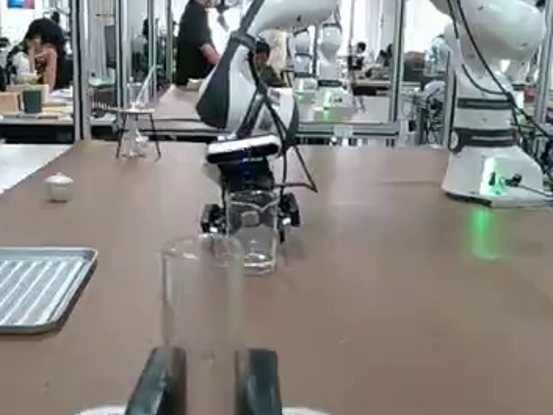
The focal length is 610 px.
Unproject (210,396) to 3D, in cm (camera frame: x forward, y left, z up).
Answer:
(13.6, 1.5, -4.2)

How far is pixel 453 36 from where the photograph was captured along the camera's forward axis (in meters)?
1.23

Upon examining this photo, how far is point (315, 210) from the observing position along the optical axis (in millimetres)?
1157

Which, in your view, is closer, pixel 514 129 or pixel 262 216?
pixel 262 216

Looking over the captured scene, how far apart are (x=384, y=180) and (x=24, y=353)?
3.293 ft

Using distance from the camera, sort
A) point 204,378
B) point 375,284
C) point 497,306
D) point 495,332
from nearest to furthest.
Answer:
point 204,378, point 495,332, point 497,306, point 375,284

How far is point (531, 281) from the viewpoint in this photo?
2.738 feet

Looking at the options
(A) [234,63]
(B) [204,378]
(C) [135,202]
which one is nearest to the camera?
(B) [204,378]

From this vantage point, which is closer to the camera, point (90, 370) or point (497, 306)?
point (90, 370)

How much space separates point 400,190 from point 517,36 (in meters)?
0.39

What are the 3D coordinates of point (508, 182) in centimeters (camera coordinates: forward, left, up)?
(126.5, -47.3, 5.2)

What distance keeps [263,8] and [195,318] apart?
927 mm

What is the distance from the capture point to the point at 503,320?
0.71 metres

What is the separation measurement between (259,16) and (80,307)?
560 millimetres

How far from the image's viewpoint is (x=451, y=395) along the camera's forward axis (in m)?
0.55

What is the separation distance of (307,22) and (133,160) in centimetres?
73.2

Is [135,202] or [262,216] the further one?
[135,202]

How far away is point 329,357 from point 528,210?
2.503ft

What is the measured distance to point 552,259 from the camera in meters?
0.93

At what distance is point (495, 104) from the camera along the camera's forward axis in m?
1.24

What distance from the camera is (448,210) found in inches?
46.94

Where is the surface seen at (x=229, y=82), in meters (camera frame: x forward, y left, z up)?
(0.981, 0.077, 0.204)

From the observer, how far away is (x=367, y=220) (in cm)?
110.7
